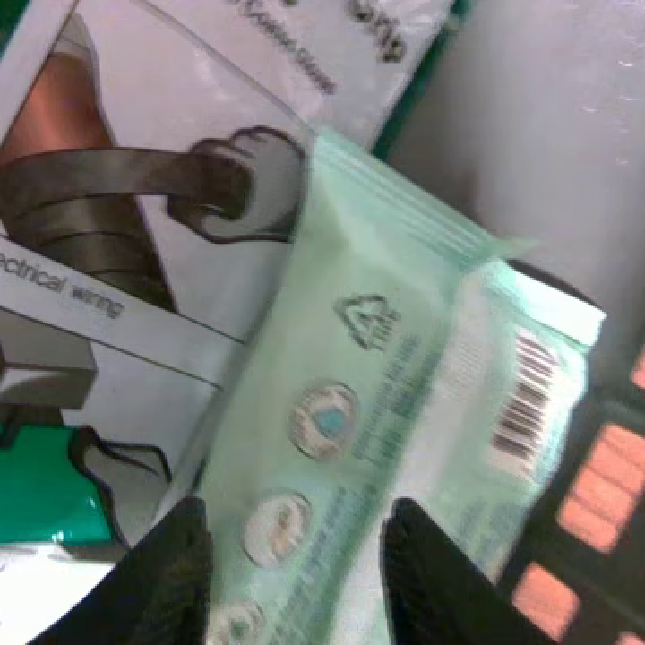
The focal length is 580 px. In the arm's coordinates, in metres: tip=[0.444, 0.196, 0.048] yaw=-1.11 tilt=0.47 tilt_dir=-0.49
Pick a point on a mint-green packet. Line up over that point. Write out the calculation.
Mint-green packet: at (412, 386)
Where the gripper would land: (285, 528)
Error right in the image ~ 0.022 m
Error up in the image ~ 0.022 m
Image right, in the arm's axes = (cos(yaw), sin(yaw)) = (cos(-1.11), sin(-1.11)) = (0.445, -0.896)
Image up, in the arm's axes = (-sin(yaw), cos(yaw)) = (0.896, 0.445)
Move = error right * image right + error up * image up = 0.022 * (0.445, -0.896) + 0.022 * (0.896, 0.445) = (0.030, -0.010) m
New position = tip + move = (0.444, 0.196) + (0.030, -0.010) = (0.474, 0.186) m
Distance to move = sqrt(0.030**2 + (-0.010)**2) = 0.032 m
Lined up to begin with (within 0.02 m)? 0.032 >= 0.02, so no
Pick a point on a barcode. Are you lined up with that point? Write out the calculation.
Barcode: at (520, 432)
Where the gripper would land: (285, 528)
Error right in the image ~ 0.050 m
Error up in the image ~ 0.010 m
Image right, in the arm's axes = (cos(yaw), sin(yaw)) = (cos(-1.11), sin(-1.11)) = (0.445, -0.896)
Image up, in the arm's axes = (-sin(yaw), cos(yaw)) = (0.896, 0.445)
Move = error right * image right + error up * image up = 0.050 * (0.445, -0.896) + 0.010 * (0.896, 0.445) = (0.031, -0.040) m
New position = tip + move = (0.444, 0.196) + (0.031, -0.040) = (0.475, 0.156) m
Distance to move = sqrt(0.031**2 + (-0.040)**2) = 0.051 m
Lined up (within 0.02 m)? 0.051 >= 0.02, so no
